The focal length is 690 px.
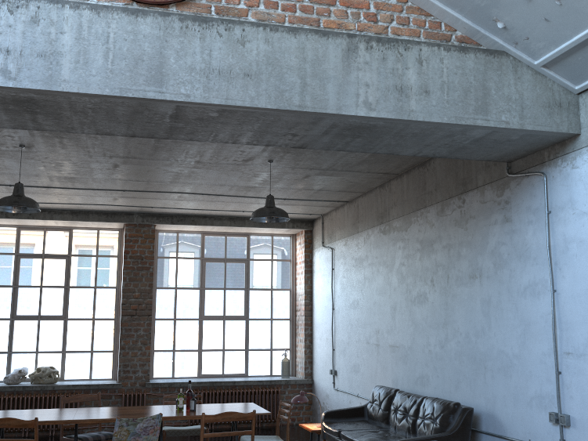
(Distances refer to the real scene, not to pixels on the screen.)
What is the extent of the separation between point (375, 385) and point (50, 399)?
5.81 meters

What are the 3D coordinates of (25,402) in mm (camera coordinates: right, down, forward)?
(-4529, 3061, 11907)

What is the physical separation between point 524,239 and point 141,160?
4782 millimetres

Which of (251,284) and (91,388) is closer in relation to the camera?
(91,388)

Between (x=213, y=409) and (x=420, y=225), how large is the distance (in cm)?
339

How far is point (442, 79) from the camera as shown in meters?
5.53

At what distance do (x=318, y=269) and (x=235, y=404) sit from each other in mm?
5082

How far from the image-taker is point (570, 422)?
581cm

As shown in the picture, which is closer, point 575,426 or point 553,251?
point 575,426

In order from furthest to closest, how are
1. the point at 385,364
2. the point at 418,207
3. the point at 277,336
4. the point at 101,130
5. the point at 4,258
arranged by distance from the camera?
the point at 277,336 > the point at 4,258 > the point at 385,364 > the point at 418,207 > the point at 101,130

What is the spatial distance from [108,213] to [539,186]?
8588 millimetres

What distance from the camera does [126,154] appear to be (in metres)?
8.51

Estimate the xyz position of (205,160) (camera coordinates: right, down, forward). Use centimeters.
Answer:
(-112, -76, 878)

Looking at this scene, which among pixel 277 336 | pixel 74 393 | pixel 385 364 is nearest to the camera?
pixel 385 364

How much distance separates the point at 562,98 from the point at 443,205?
2.63m

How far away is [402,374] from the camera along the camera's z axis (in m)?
9.22

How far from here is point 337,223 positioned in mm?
12202

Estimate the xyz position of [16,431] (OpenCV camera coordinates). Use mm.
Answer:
(-4661, 3553, 11892)

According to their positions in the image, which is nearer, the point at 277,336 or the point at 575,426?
the point at 575,426

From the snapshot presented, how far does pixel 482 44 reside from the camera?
5.76 meters

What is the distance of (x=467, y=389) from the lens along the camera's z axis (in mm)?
7538

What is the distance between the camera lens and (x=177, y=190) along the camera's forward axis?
1079 cm

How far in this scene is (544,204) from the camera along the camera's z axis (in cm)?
626
